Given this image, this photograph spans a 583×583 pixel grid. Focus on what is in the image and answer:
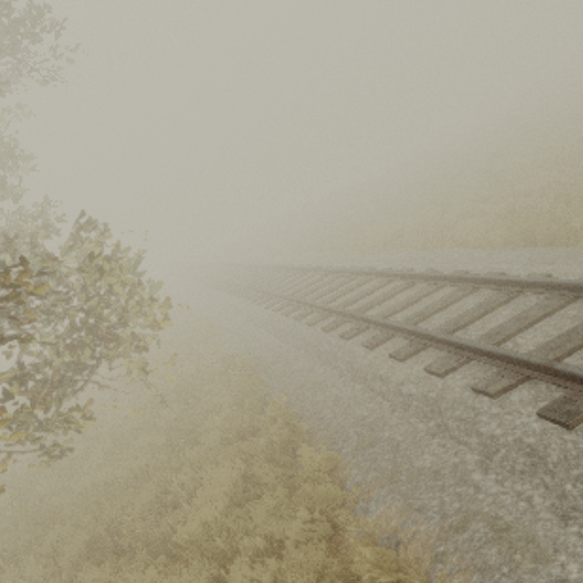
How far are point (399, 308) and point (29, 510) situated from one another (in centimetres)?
725

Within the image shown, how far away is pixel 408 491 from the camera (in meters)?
5.82

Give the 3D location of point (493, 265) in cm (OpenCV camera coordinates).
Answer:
(352, -49, 1126)

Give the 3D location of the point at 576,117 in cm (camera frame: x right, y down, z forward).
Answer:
(1126, -702, 2556)

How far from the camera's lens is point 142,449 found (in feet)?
35.6

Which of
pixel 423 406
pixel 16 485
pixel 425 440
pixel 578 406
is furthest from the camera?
pixel 16 485

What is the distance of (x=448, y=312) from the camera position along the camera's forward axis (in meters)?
9.58

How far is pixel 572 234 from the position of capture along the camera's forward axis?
433 inches

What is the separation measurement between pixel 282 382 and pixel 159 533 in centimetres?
379

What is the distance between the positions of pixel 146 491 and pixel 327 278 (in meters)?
9.51

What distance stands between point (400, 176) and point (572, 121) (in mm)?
13938

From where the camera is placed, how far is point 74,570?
7.91m

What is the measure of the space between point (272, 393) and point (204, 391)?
99.8 inches

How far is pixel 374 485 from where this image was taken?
247 inches

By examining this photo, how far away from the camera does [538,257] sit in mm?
10649

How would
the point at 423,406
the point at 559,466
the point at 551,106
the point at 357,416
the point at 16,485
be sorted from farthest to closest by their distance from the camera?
the point at 551,106, the point at 16,485, the point at 357,416, the point at 423,406, the point at 559,466

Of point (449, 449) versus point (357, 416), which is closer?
point (449, 449)

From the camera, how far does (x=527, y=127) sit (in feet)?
101

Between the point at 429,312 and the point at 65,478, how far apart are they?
298 inches

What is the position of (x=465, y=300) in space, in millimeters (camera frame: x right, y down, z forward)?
(2615, 130, 9730)

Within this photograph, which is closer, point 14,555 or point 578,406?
point 578,406

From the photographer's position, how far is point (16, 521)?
9.89m
